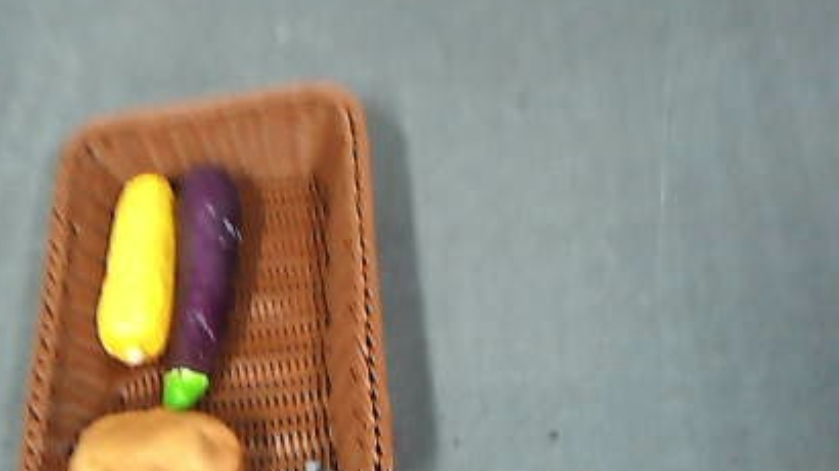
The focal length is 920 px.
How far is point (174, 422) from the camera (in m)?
0.477
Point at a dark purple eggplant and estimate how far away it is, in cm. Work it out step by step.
Position in the image: (203, 271)
Edge pixels: (179, 286), (232, 290)
Size in pixels = √((232 - 179)² + (290 - 286)²) = 53 px
Physical size ≈ 3.1 cm
Distance from the camera = focal length × physical size / size in pixels = 920 × 3.1 / 53 = 53.8 cm
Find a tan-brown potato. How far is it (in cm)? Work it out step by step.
Position in the image: (156, 465)
Edge pixels: (68, 467), (244, 467)
Size in pixels = 244 - 68 = 176 px
Physical size ≈ 9.0 cm
Distance from the camera = focal length × physical size / size in pixels = 920 × 9.0 / 176 = 47.0 cm
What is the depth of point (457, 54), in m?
0.655
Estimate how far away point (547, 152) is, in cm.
60.3
